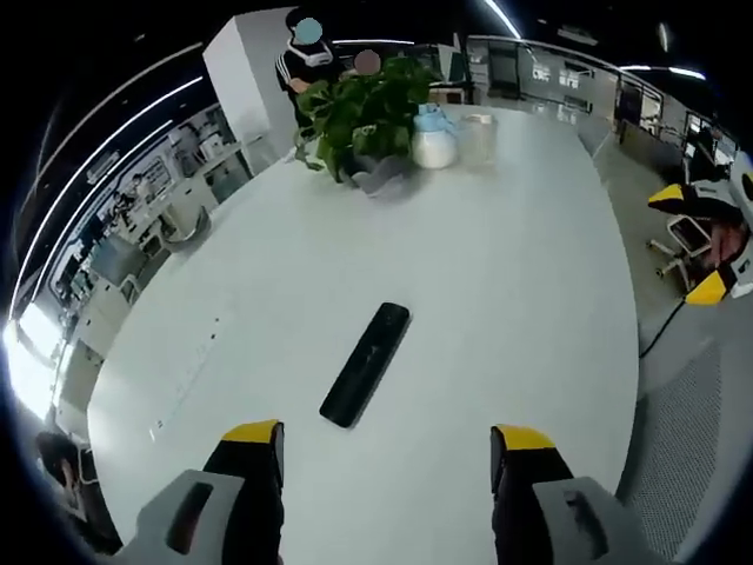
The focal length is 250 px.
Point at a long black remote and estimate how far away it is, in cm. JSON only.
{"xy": [351, 391], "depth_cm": 24.4}
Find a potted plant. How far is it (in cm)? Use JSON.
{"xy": [361, 114], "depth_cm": 39.9}
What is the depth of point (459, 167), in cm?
50.5
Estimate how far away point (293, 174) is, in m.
0.68
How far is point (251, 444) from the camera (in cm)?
7.5
